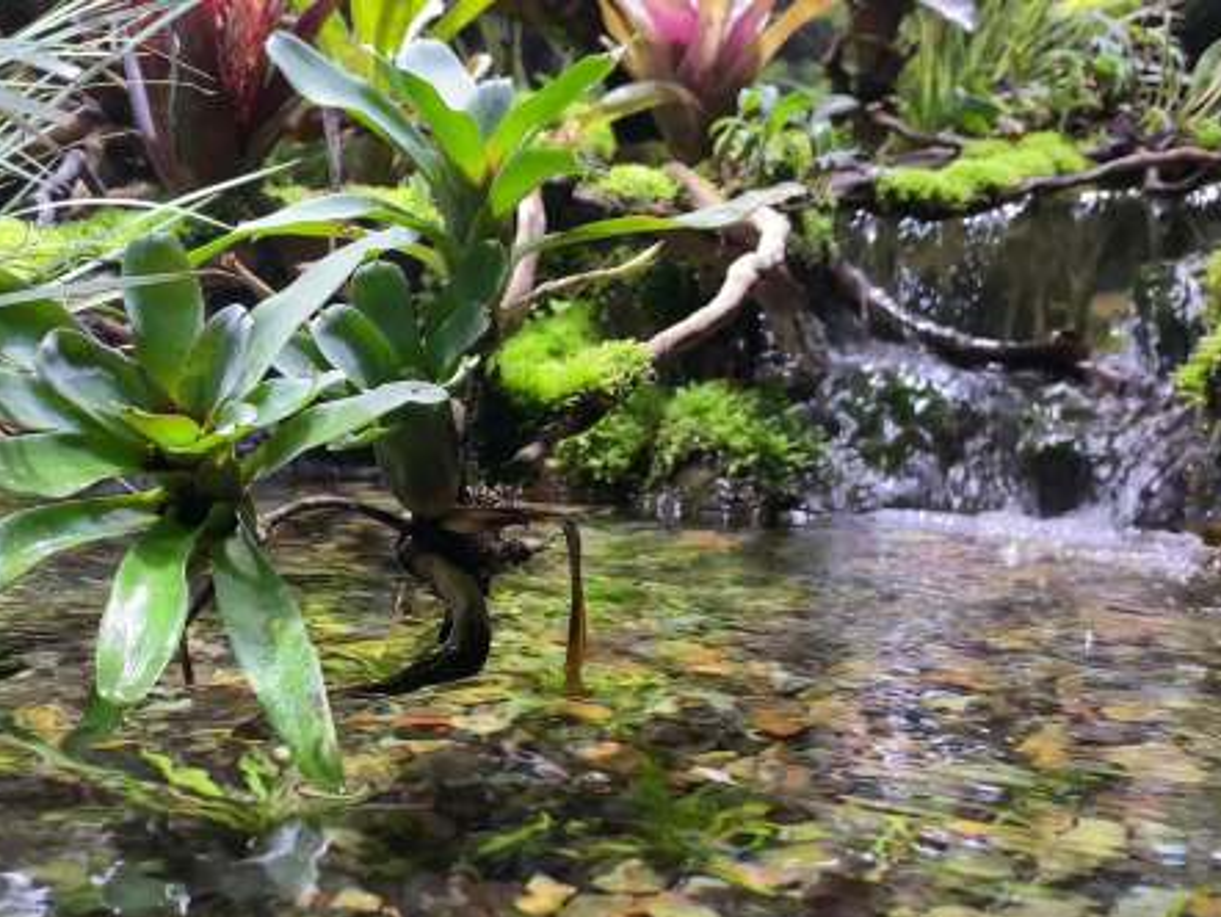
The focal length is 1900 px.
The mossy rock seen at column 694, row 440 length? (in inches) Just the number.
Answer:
5.1
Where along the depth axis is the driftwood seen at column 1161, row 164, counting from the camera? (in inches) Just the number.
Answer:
39.4
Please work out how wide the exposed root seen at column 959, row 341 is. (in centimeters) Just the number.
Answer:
1.6
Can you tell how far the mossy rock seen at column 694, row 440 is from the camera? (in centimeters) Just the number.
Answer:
93.6
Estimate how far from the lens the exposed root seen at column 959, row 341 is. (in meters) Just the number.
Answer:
0.968
